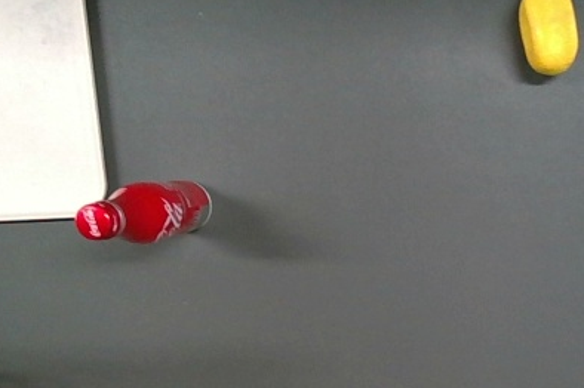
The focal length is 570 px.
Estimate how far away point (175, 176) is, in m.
0.577
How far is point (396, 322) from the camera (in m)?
0.598
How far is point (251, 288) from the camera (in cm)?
59.4
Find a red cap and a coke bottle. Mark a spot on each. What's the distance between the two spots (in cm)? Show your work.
Red cap: pixel (98, 221), depth ~ 40.6 cm
Coke bottle: pixel (144, 213), depth ~ 43.5 cm
Difference in the image plane ~ 2.3 cm
Depth difference = 43.5 - 40.6 = 2.9 cm
Distance = sqrt(difference in the image plane**2 + depth difference**2) = sqrt(2.3**2 + 2.9**2) = 3.7 cm
